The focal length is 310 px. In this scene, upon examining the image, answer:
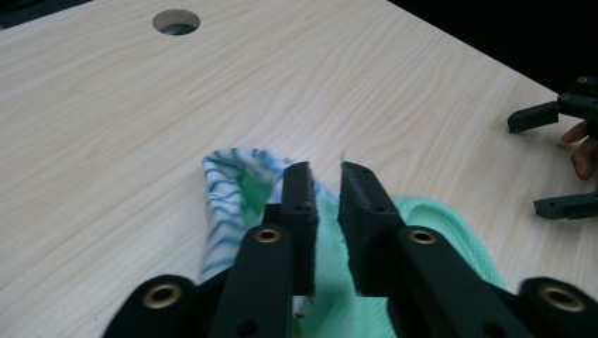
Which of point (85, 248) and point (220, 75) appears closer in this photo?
point (85, 248)

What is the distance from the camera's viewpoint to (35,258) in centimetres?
18.8

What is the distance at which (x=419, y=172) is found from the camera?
267 mm

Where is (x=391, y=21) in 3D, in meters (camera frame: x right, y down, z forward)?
(0.122, -0.191, 0.395)

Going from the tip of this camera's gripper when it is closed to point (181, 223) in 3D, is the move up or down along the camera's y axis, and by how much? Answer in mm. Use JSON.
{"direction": "down", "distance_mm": 32}

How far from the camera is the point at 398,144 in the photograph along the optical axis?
282 mm

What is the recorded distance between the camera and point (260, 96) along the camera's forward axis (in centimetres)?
28.9

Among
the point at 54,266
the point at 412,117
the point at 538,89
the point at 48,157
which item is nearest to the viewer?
the point at 54,266

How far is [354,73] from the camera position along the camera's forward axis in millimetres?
327

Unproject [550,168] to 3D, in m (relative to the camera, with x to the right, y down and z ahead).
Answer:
(0.246, 0.000, 0.295)

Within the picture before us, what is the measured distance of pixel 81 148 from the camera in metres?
0.233

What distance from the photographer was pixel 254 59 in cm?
31.7

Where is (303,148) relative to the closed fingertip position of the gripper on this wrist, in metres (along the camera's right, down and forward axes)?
(-0.005, -0.024, 0.151)

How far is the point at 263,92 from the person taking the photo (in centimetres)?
29.3

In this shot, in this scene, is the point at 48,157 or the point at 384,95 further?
the point at 384,95

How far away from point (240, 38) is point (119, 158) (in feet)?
0.597

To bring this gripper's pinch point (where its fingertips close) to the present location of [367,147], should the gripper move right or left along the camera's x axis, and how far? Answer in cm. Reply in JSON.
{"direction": "right", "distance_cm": 5.2}

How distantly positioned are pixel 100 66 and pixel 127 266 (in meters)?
0.195

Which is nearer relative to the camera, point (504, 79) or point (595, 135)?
point (595, 135)

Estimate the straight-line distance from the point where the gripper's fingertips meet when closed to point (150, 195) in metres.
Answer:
0.160

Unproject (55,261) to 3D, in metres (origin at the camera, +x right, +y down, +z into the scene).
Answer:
(-0.150, 0.058, 0.188)

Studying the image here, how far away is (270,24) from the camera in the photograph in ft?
1.160

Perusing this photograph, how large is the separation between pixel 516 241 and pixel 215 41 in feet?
1.107

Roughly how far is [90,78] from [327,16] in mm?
272

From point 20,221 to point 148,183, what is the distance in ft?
0.261

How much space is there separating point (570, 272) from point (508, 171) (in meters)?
0.093

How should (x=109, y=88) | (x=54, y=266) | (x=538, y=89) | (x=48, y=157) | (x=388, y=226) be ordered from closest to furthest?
(x=388, y=226), (x=54, y=266), (x=48, y=157), (x=109, y=88), (x=538, y=89)
